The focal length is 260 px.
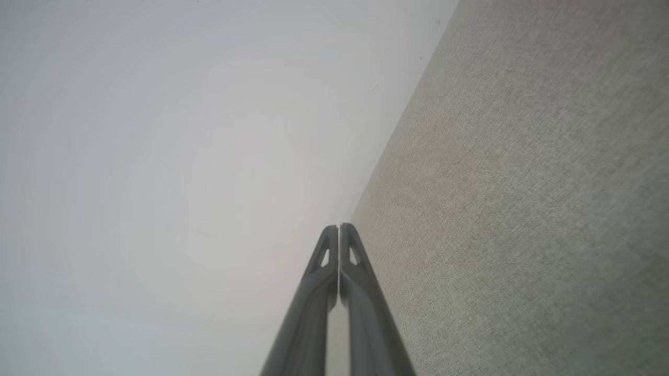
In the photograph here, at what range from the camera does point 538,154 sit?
0.492 feet

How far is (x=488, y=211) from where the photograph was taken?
173 millimetres

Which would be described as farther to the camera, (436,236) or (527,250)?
(436,236)

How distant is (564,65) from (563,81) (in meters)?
0.011

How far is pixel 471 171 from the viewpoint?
0.198 m

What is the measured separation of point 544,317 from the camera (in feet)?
0.419

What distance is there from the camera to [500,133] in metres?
0.180

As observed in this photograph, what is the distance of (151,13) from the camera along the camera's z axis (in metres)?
0.369

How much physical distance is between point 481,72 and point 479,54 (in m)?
0.025

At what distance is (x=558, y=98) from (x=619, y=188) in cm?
6.3

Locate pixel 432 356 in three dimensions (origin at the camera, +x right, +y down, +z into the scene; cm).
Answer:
(7.4, 12.6, 19.0)

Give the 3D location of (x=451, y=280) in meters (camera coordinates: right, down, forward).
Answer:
(0.087, 0.069, 0.189)

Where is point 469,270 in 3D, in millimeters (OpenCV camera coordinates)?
(94, 57, 176)

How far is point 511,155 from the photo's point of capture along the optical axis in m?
0.167

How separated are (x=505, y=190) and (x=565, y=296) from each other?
67 mm

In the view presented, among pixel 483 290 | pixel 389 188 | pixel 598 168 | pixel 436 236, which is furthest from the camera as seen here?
pixel 389 188

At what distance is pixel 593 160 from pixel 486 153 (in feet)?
0.225

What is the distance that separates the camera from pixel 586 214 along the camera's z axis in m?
0.120

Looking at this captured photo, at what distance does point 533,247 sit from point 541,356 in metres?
0.055

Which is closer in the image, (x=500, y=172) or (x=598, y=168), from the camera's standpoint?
(x=598, y=168)

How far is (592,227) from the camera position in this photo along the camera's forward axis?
11.7 centimetres

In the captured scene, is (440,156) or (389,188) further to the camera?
(389,188)

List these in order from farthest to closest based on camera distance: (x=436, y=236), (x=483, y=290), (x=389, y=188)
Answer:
(x=389, y=188) → (x=436, y=236) → (x=483, y=290)
